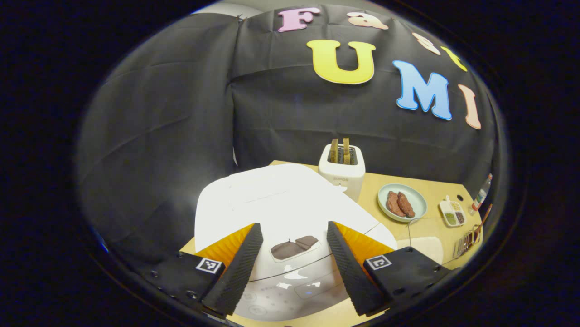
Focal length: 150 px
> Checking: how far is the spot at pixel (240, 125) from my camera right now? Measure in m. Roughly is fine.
0.86 meters
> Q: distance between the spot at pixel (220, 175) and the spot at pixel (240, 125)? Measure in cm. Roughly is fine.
38 centimeters
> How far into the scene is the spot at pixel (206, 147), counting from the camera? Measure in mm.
709 millimeters
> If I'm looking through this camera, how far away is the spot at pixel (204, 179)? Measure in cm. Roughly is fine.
73 centimeters
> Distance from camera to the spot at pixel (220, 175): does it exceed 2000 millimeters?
no
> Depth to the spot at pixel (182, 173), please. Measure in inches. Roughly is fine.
24 inches
